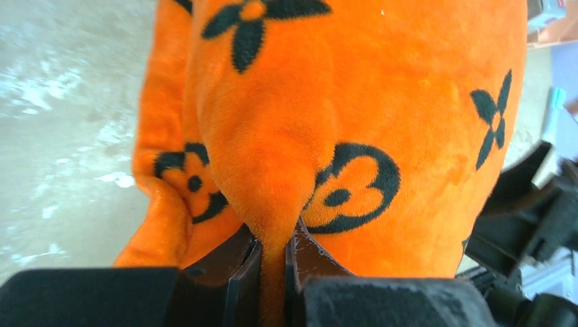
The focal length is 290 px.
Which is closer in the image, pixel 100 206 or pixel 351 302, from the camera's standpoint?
pixel 351 302

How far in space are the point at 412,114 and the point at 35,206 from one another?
34.6cm

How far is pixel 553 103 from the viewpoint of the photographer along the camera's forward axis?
60.9cm

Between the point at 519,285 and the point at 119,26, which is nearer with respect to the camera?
the point at 119,26

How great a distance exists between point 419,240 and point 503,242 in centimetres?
16.2

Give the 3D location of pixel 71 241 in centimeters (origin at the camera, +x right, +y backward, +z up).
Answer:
(-22.6, -29.5, -7.6)

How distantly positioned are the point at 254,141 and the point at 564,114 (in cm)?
78.7

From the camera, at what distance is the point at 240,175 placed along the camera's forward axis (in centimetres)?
11.0

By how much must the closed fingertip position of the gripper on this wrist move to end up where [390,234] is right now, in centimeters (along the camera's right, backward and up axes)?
(5.8, -0.1, -1.0)

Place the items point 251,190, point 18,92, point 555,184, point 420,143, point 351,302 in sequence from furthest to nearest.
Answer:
point 18,92
point 555,184
point 420,143
point 251,190
point 351,302

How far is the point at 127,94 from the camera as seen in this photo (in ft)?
1.013

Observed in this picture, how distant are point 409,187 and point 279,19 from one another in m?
0.097

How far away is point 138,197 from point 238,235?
0.856ft

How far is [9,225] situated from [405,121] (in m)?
0.360

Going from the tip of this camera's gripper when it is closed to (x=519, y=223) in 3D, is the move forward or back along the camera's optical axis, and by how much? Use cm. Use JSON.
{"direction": "forward", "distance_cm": 10.3}

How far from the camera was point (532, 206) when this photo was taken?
0.792 ft

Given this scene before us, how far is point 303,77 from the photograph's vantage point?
117 millimetres

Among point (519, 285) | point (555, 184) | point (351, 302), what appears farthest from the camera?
point (519, 285)

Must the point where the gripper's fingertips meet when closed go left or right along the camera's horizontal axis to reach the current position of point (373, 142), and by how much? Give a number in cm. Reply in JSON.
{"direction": "right", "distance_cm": 4.4}

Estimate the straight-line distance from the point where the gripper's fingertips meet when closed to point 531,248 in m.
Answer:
0.243

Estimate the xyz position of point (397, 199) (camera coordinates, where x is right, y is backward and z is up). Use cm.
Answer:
(5.1, -14.4, -1.6)

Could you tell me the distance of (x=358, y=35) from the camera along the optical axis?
12.2 centimetres

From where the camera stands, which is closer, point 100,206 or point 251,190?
point 251,190

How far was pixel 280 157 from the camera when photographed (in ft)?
0.368

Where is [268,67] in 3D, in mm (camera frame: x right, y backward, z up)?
(-10, -115, 39)

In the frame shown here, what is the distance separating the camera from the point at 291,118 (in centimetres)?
11.6

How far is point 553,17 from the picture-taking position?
1.290 feet
